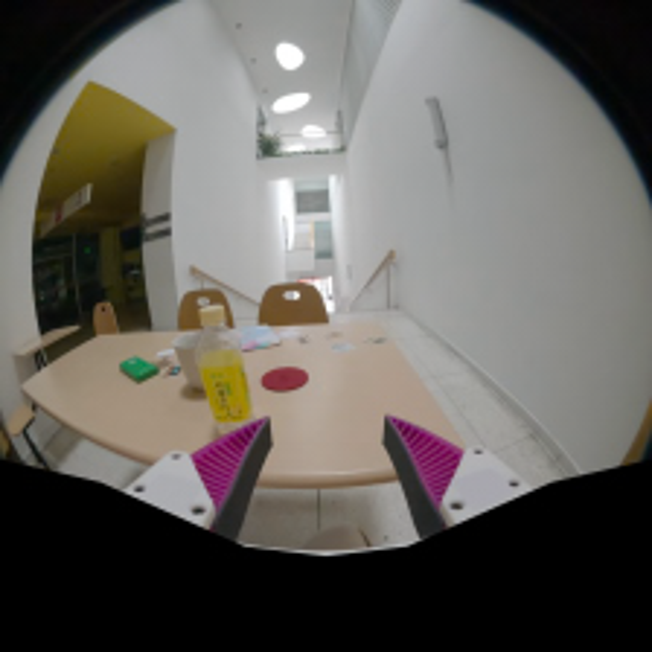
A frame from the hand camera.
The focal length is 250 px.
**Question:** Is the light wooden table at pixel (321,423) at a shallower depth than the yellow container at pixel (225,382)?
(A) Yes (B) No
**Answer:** (B)

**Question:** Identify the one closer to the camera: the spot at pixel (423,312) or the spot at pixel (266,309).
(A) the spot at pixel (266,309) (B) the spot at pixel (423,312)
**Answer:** (A)

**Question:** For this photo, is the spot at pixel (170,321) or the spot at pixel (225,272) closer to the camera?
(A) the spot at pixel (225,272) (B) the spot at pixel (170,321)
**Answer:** (B)

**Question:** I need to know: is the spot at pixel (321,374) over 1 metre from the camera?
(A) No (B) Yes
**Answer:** (A)

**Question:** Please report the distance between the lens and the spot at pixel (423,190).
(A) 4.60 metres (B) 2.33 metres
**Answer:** (B)

